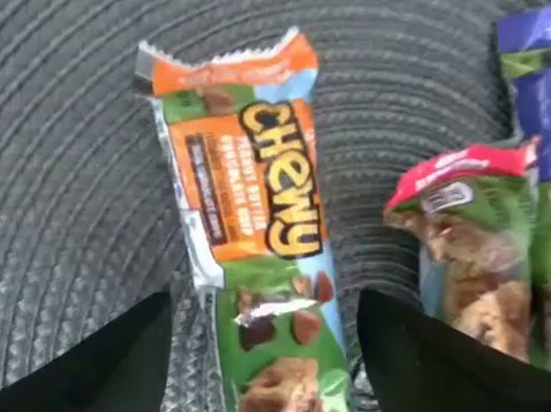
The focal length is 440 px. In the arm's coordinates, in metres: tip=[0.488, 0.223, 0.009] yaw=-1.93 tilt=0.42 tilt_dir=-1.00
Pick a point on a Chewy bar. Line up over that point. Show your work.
Chewy bar: pixel (231, 103)
Spot straight below the gripper: (262, 307)
Error right in the image: about -0.011 m
Error up in the image: about 0.047 m
Image right, in the arm's axes = (cos(yaw), sin(yaw)) = (cos(-1.93), sin(-1.93)) = (-0.352, -0.936)
Image up, in the arm's axes = (-sin(yaw), cos(yaw)) = (0.936, -0.352)
Move = error right * image right + error up * image up = -0.011 * (-0.352, -0.936) + 0.047 * (0.936, -0.352) = (0.048, -0.006) m
Target = tip + move = (0.488, 0.223) + (0.048, -0.006) = (0.536, 0.217) m
Length of the move = sqrt(0.048^2 + (-0.006)^2) = 0.048 m
Lined up before moving (within 0.02 m)? 0.048 >= 0.02, so no
